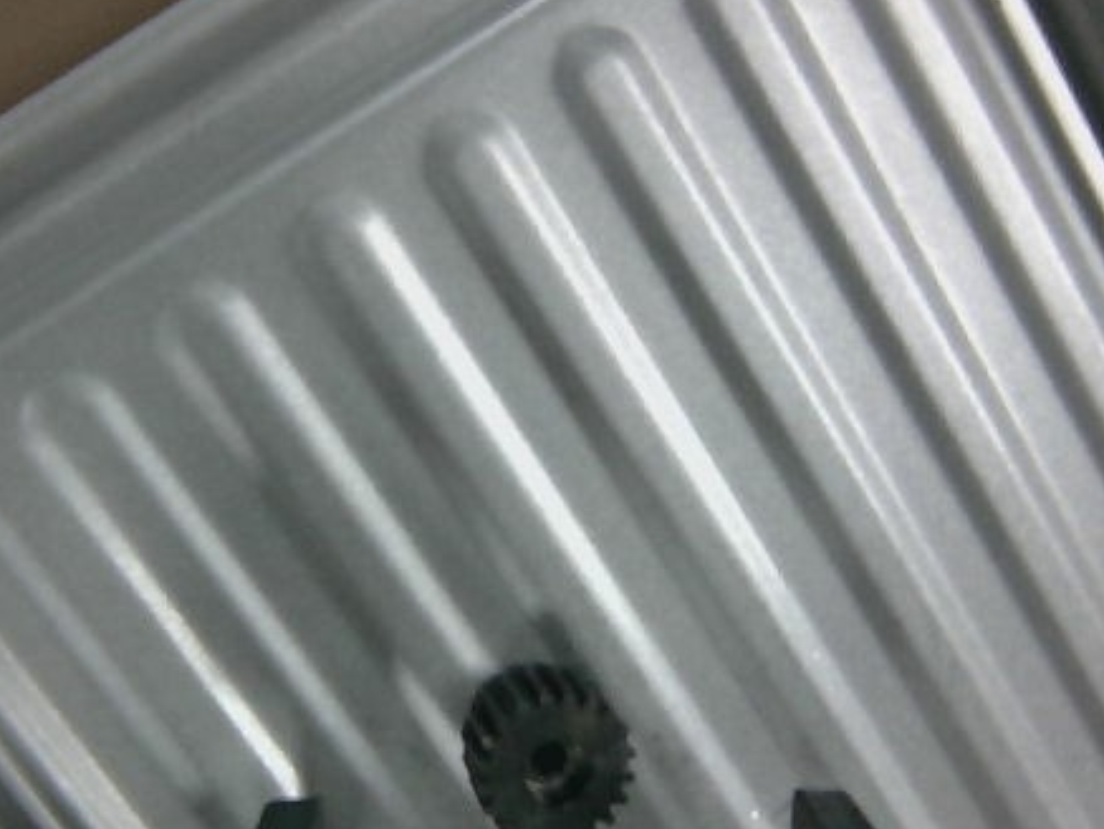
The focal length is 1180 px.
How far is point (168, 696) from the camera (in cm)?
15.3
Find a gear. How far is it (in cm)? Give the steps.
Pixel: (544, 741)
Edge pixels: (466, 755), (630, 755)
Size in pixels = 630 − 466 = 164 px
Actual size ≈ 2.1 cm
Depth = focal length × actual size ÷ size in pixels = 1180 × 2.1 ÷ 164 = 15.1 cm
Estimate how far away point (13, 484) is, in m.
0.147
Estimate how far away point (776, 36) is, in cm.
15.3
